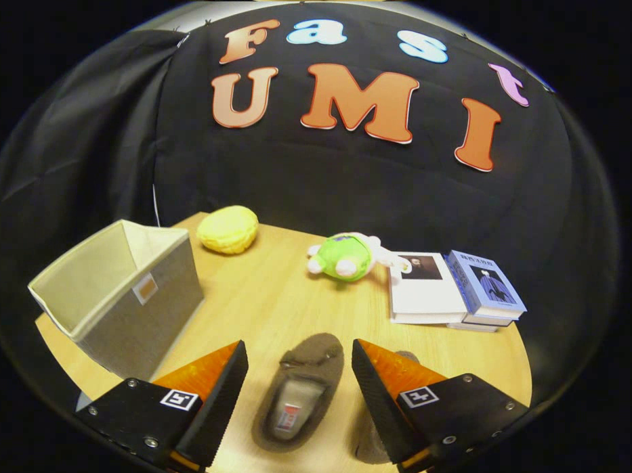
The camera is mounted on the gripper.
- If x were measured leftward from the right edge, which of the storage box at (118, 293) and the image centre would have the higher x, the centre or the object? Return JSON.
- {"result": "the object"}
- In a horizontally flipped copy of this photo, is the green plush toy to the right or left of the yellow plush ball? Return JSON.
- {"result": "left"}
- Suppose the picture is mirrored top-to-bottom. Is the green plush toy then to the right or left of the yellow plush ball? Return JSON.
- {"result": "right"}
